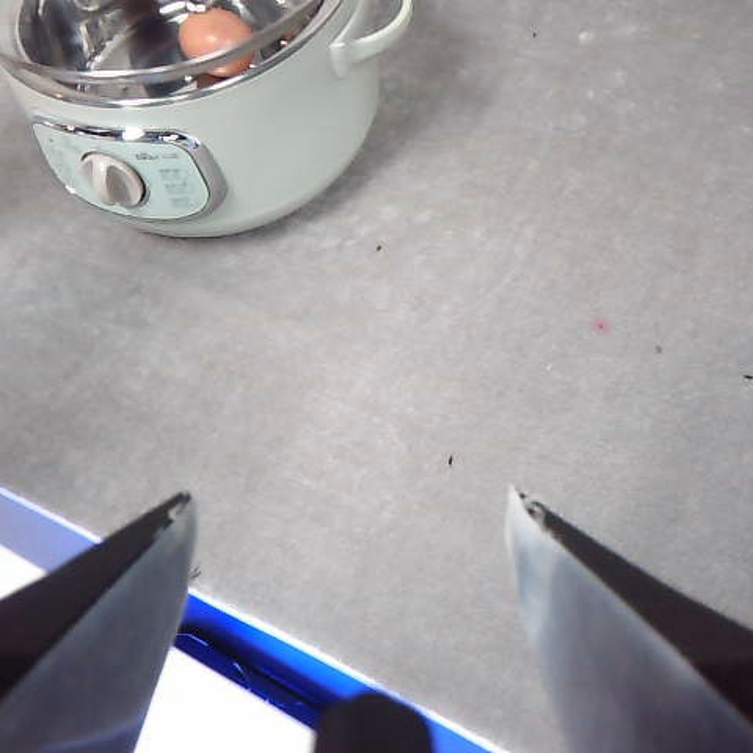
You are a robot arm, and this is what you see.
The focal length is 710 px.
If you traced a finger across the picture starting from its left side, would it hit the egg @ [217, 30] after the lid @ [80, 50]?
yes
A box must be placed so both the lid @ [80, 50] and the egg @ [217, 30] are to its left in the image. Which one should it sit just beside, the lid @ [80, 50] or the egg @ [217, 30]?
the egg
